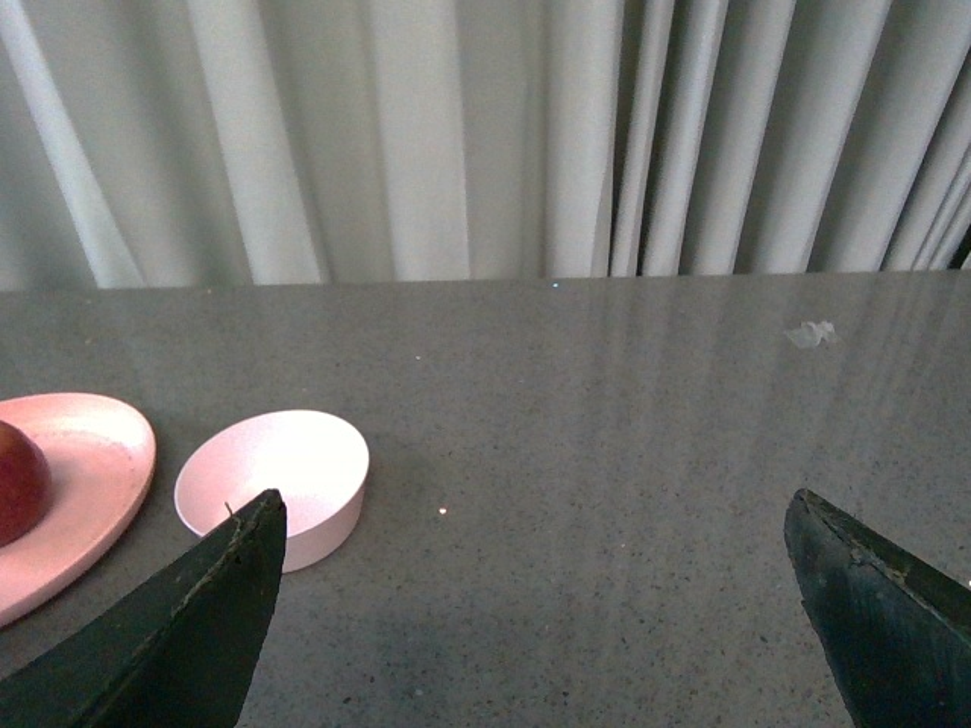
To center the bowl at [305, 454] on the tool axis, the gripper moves 13.9 centimeters to the left and 20.1 centimeters down.
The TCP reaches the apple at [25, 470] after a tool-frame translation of 30.4 centimeters to the left, 17.7 centimeters down and 22.3 centimeters forward.
